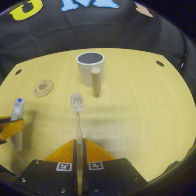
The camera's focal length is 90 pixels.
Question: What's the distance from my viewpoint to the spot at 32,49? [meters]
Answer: Looks like 0.475 meters.

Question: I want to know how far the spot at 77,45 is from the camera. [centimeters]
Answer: I'd say 53.3 centimeters.

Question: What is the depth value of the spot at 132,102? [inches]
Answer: Roughly 10.6 inches from the viewpoint.

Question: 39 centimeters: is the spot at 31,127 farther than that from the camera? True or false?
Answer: False.

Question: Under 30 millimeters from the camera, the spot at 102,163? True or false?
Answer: False.

